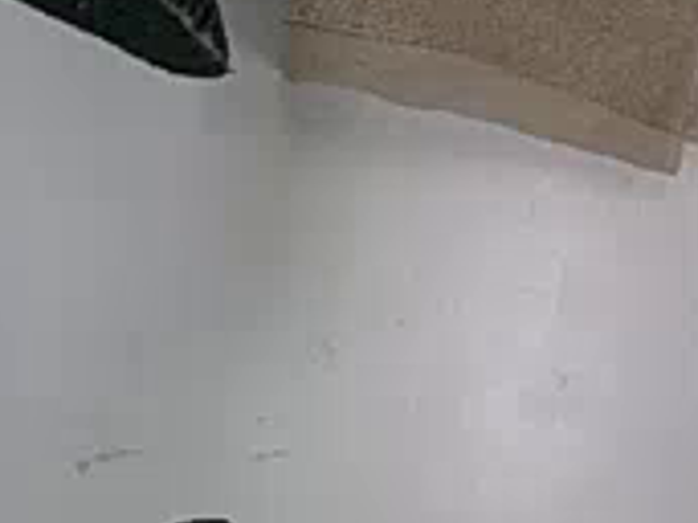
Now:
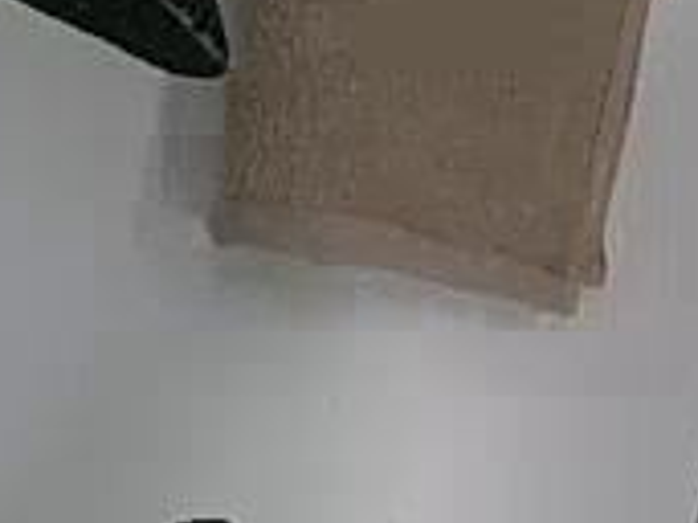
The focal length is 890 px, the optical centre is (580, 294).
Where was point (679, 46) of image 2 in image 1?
out of view
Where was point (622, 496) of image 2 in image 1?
out of view
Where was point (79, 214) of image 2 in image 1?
out of view
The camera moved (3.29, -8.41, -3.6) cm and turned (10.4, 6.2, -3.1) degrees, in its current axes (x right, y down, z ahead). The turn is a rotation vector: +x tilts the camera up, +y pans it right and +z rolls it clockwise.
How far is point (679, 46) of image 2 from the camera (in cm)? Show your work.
Same point in image 1: out of view, so can't triangulate
Depth: about 39.2 cm
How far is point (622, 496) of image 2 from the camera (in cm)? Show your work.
Same point in image 1: out of view, so can't triangulate
Depth: about 42.8 cm
